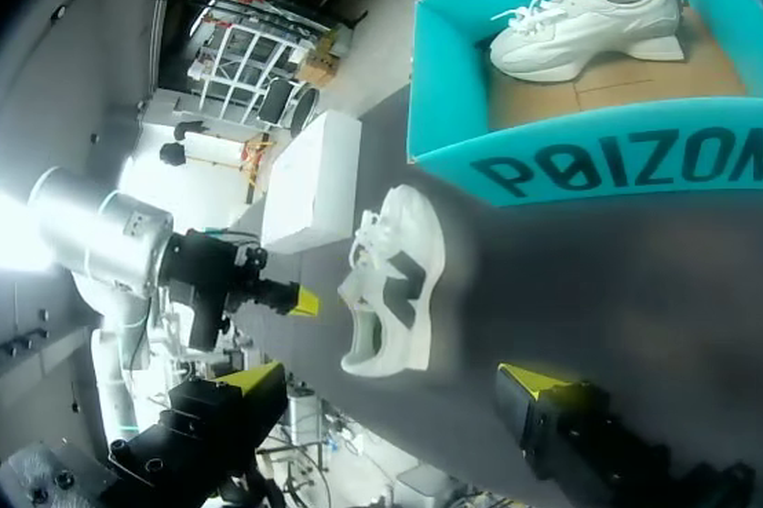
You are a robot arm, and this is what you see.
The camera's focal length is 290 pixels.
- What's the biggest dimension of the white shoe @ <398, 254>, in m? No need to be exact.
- 0.28 m
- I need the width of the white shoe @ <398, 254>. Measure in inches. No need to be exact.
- 5 in
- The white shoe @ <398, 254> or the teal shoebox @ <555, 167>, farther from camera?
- the white shoe
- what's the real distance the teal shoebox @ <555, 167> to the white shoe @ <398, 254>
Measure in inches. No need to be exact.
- 9 in
